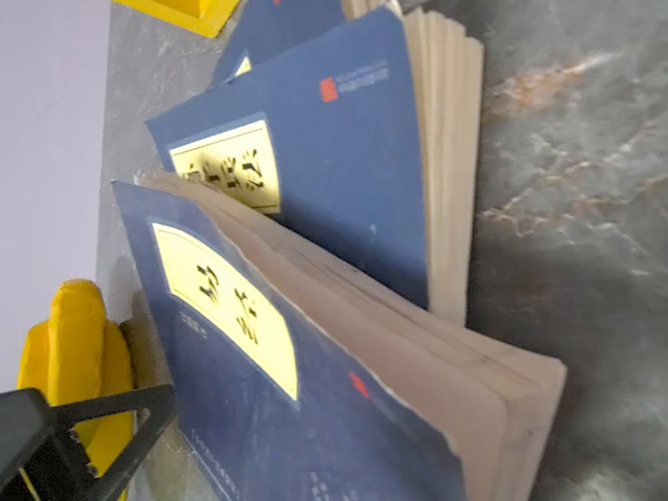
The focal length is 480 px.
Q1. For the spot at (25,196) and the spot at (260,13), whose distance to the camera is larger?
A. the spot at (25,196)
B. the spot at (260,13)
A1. A.

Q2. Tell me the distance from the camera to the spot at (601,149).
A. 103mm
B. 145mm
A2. A.

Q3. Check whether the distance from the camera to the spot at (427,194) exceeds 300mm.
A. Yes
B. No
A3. B.

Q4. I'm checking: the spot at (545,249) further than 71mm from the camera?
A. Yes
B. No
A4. A.

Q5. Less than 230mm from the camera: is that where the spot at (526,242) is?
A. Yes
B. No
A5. A.

